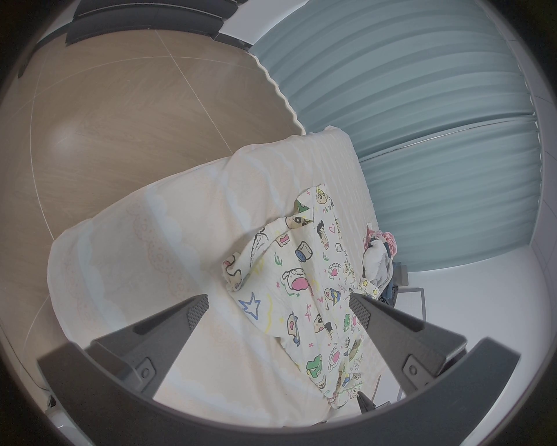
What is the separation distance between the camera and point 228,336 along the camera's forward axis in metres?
0.11

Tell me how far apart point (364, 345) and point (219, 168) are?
2.718 ft

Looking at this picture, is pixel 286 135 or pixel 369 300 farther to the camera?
pixel 286 135

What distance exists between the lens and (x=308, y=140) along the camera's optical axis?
410mm

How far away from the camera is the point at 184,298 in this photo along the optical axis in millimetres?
103

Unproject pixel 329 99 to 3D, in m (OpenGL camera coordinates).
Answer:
(0.475, 1.146, -1.116)

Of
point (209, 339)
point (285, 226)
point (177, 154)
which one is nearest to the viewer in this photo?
point (209, 339)

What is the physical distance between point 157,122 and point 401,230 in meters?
2.24

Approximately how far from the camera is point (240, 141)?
75.6cm

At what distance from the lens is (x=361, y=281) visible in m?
0.48

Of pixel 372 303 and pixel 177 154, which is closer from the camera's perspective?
pixel 372 303

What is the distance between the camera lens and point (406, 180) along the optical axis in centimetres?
115.7

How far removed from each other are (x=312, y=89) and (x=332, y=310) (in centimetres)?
169.5

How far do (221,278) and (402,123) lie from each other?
1.65 metres

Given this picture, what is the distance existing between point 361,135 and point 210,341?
1636 millimetres

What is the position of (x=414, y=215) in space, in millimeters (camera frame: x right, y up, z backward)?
(1475, 80, -1286)

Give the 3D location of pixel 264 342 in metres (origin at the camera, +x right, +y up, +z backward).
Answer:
(-0.015, -0.127, -0.136)

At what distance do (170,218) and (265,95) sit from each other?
55.64 inches

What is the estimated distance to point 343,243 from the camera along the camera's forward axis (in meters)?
0.39

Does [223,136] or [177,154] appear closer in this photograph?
[177,154]

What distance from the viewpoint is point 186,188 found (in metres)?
0.14

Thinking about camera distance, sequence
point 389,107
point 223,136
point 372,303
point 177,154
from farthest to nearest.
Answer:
point 389,107
point 223,136
point 177,154
point 372,303

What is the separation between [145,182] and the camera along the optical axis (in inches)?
15.73
